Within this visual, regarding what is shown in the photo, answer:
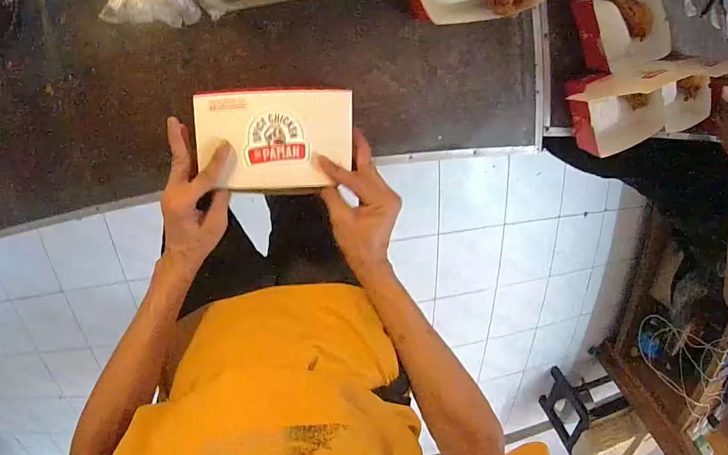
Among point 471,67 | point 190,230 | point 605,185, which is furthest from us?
point 605,185

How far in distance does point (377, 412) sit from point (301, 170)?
0.886 feet

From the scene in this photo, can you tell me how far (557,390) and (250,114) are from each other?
2.426 metres

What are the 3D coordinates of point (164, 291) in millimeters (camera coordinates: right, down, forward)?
(-219, 69, 418)

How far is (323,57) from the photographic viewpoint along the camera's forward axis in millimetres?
491

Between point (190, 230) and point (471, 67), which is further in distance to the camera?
point (471, 67)

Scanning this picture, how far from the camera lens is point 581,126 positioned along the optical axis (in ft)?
1.900

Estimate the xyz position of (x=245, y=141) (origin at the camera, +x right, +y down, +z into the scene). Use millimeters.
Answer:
(-128, -98, 443)

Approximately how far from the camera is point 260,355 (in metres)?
0.417

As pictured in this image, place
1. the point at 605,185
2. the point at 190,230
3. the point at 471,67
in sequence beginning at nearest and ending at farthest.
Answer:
the point at 190,230 → the point at 471,67 → the point at 605,185

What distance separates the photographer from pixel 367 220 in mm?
470

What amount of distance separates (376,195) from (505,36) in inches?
12.22

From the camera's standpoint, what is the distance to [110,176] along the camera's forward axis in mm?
478

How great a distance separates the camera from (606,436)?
1.915m

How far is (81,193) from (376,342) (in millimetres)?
439

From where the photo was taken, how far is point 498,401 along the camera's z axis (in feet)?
7.168

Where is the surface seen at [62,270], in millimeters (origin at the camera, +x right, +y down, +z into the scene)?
(-1138, 144, 1273)

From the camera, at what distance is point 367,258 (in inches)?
18.61

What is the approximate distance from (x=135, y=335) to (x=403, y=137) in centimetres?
42.0

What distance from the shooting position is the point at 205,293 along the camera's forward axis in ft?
1.741

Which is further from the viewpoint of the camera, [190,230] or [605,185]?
[605,185]

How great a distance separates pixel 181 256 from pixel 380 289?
0.230m
